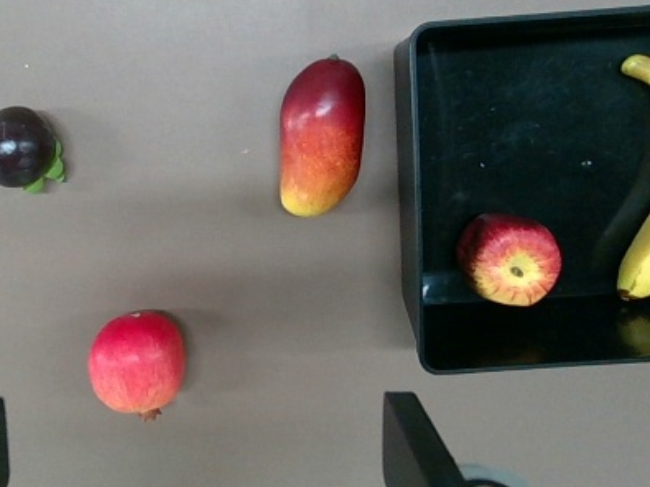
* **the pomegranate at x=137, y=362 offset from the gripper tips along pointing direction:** 311 mm
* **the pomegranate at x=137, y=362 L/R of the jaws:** Left
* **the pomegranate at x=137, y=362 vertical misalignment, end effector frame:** 113 mm down
